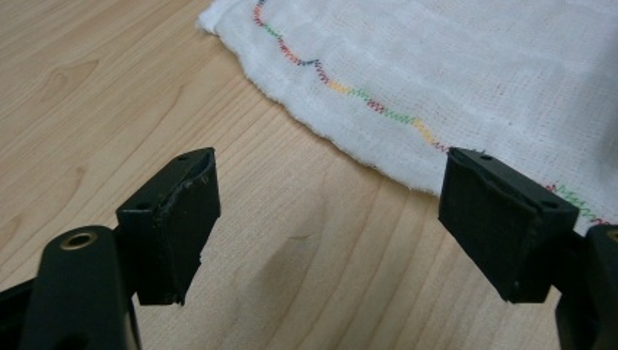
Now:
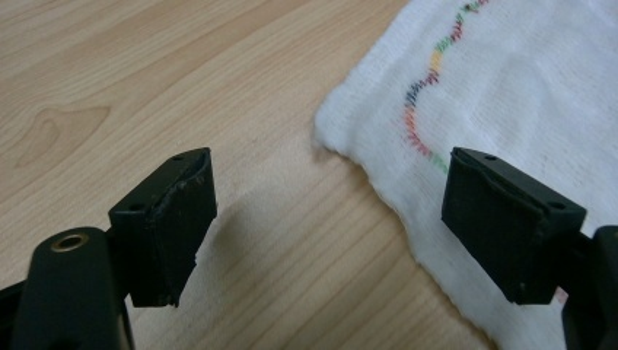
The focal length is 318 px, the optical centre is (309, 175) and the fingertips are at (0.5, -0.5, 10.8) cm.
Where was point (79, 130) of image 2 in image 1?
[79, 76]
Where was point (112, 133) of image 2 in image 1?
[101, 74]
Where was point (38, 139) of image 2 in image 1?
[54, 85]
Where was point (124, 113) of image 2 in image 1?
[108, 61]
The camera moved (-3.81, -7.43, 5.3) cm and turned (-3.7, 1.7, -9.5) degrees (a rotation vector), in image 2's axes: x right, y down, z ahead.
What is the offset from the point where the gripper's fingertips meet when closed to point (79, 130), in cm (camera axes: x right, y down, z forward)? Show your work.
Match in image 1: (79, 76)
Lens distortion: small
Corrected for the turn = (79, 76) rotated by (3.7, -1.7, 9.5) degrees = (80, 11)
Disparity in y = 11 - 130 = -119 px
Pixels from centre = 11 - 175 = -164 px
Depth = (focal length * move down - pixels from centre * move ahead) / disparity = (318 * (-7.43) - (-164) * 5.3) / (-119) = (-2362.74 - (-869.2)) / (-119) = -1493.54 / (-119) = 12.6 cm
Right of the camera ~ -9.3 cm
Down from the camera ~ -1.8 cm
Offset = (right, down, depth) - fingertips = (-9.3, -1.8, 12.6) - (0.5, -0.5, 10.8) = (-9.8, -1.3, 1.8) cm
If I closed now, would that point be between the fingertips? no
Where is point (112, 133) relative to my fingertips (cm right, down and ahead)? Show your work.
Match in image 1: (101, 74)
Lens distortion: small
Corrected for the turn = (101, 74) rotated by (3.7, -1.7, 9.5) degrees = (104, 13)
Disparity in y = 13 - 133 = -120 px
Pixels from centre = 13 - 175 = -162 px
Depth = (focal length * move down - pixels from centre * move ahead) / disparity = (318 * (-7.43) - (-162) * 5.3) / (-120) = (-2362.74 - (-858.6)) / (-120) = -1504.14 / (-120) = 12.5 cm
Right of the camera = (x - centre x) * depth / focal length = (112 - 309) * 12.5 / 318 = -7.7 cm
Down from the camera = (y - centre y) * depth / focal length = (133 - 175) * 12.5 / 318 = -1.7 cm
Offset = (right, down, depth) - fingertips = (-7.7, -1.7, 12.5) - (0.5, -0.5, 10.8) = (-8.2, -1.2, 1.7) cm
If I closed now, would that point be between the fingertips? no
